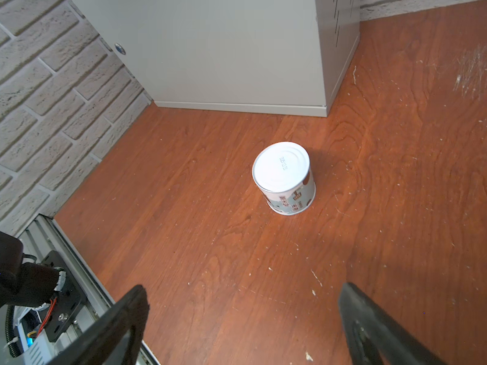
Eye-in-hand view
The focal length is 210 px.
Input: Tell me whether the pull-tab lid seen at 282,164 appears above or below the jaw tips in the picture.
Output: Above.
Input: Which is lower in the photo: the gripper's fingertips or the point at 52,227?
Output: The gripper's fingertips.
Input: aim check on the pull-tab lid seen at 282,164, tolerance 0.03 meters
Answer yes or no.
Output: No.
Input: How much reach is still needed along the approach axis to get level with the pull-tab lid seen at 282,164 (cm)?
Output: 18.6
